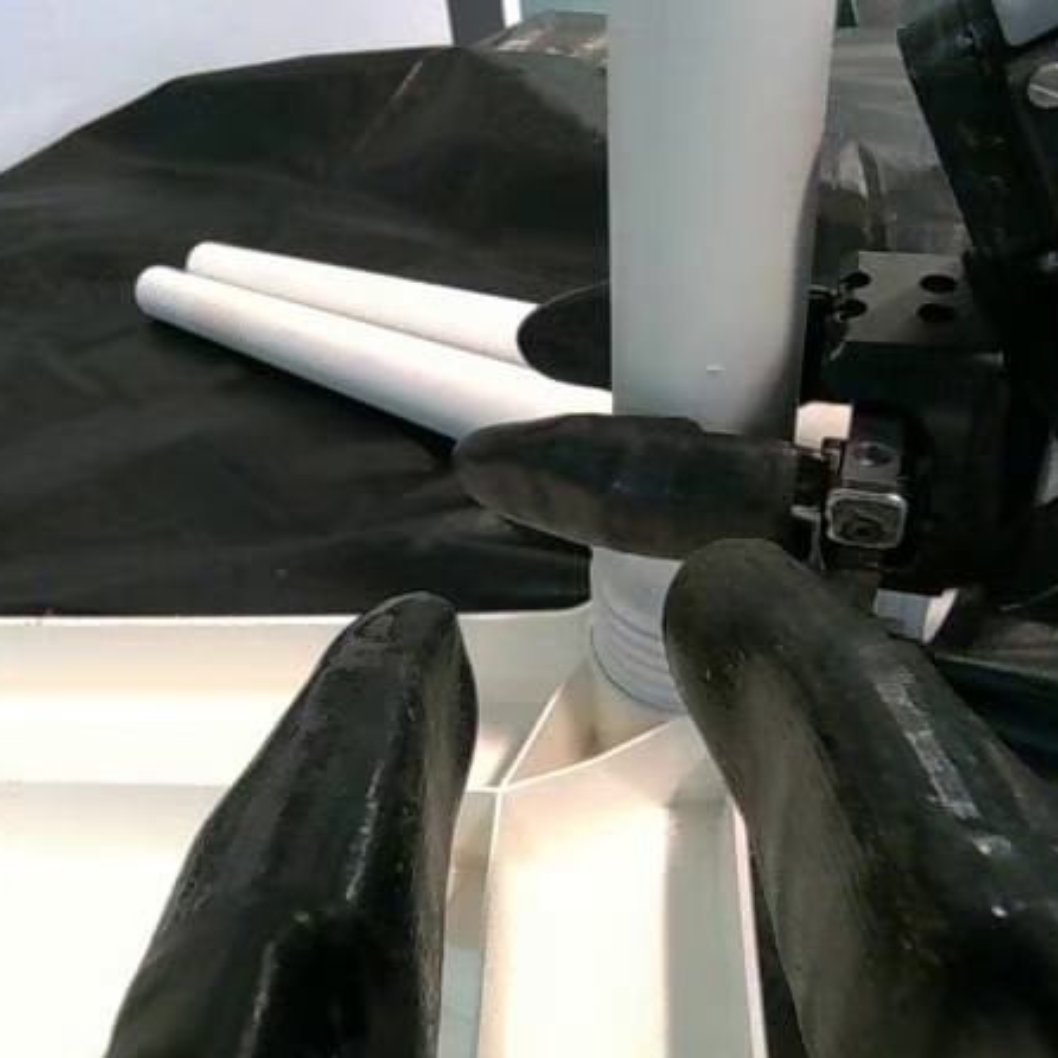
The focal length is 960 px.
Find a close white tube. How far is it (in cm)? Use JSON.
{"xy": [440, 387], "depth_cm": 32.6}
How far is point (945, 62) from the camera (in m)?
0.130
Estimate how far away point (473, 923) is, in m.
0.196
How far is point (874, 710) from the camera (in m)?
0.066
